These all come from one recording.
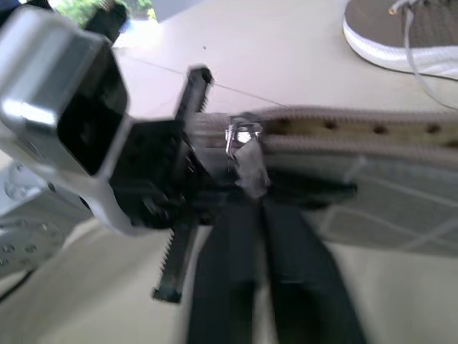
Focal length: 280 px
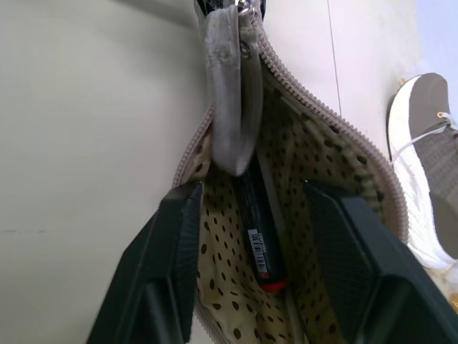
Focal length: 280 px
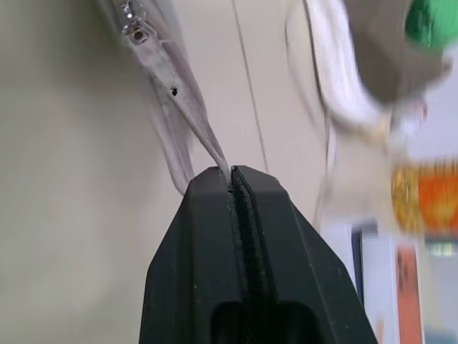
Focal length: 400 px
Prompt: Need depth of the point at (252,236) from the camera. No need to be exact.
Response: Approximately 0.07 meters

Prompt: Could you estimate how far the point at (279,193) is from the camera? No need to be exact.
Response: Approximately 0.08 meters

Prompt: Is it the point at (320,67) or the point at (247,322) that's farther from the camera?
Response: The point at (320,67)

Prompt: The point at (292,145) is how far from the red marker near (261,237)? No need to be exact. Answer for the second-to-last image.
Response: Approximately 0.05 meters

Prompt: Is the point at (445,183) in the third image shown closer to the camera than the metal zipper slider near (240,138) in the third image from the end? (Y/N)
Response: N

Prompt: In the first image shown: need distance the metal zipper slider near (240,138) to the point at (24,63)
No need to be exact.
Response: Approximately 0.07 meters

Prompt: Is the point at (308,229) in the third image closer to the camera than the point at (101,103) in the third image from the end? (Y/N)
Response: Y

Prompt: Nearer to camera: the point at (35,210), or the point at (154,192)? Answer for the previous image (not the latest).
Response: The point at (35,210)

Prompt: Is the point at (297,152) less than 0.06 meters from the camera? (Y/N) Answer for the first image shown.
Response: N

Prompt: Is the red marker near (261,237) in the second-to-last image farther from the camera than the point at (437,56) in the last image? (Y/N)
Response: N

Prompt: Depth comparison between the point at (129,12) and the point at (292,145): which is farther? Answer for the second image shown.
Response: The point at (129,12)

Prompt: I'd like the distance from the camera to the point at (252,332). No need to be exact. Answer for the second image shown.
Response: Approximately 0.12 meters

